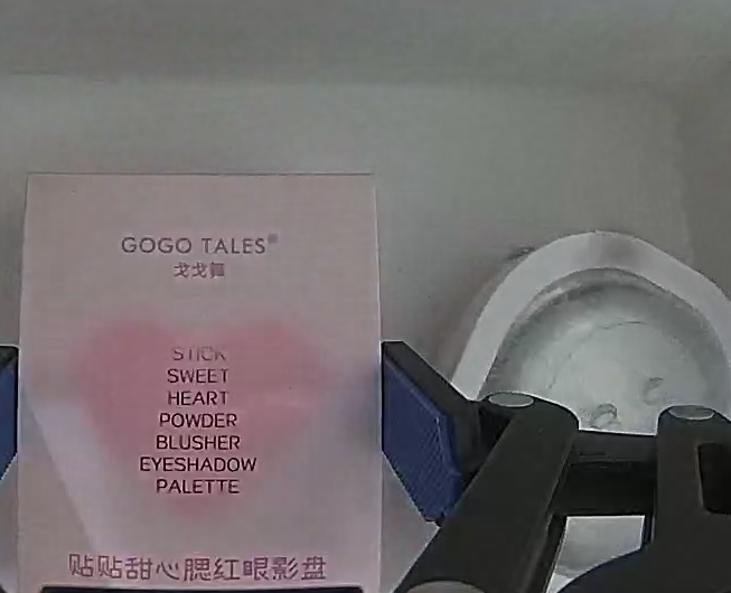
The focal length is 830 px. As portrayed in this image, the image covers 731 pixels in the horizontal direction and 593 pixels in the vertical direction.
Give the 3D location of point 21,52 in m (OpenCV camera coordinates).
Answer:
(-0.070, -0.050, 0.155)

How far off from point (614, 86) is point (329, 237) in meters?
0.105

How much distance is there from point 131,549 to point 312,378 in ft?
0.126

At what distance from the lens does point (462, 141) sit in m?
0.193

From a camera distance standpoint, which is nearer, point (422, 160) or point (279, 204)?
point (279, 204)

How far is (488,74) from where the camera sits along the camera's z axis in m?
0.189

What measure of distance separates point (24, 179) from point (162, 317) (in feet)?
0.222

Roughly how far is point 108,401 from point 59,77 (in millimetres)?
85

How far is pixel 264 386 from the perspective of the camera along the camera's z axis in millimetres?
126

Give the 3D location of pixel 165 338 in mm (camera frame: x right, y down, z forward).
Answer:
(-30, 7, 124)

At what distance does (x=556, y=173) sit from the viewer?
0.651ft

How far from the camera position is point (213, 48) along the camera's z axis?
6.36 inches

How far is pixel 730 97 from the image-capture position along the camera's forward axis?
0.185 metres

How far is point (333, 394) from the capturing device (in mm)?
129

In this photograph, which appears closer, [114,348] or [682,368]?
[114,348]

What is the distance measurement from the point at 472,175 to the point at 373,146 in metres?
0.025

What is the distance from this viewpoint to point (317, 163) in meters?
0.185

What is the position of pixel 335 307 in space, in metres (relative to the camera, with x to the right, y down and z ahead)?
(-0.005, 0.002, 0.131)

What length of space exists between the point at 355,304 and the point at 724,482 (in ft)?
0.213

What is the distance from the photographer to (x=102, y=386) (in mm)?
121

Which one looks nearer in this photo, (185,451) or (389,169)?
(185,451)
